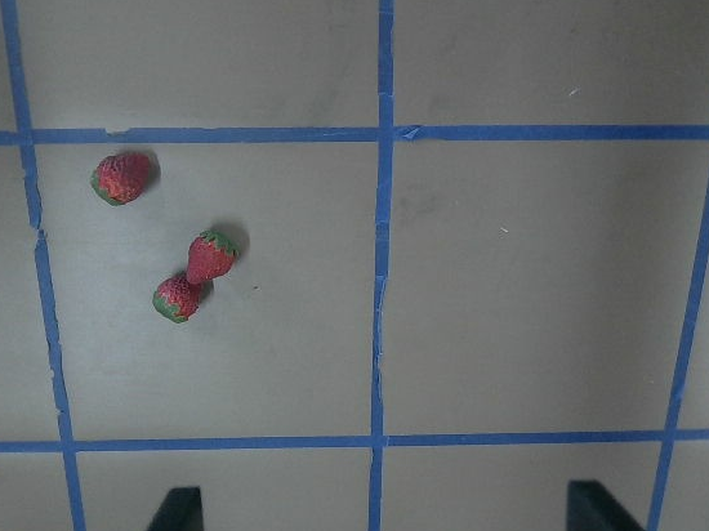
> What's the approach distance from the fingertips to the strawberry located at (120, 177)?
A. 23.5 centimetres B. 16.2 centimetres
A.
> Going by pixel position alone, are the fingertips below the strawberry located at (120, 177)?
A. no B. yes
B.
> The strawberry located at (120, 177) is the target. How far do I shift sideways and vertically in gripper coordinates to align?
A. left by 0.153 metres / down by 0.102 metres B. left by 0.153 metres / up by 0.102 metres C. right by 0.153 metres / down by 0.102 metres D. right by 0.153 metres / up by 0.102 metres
B.
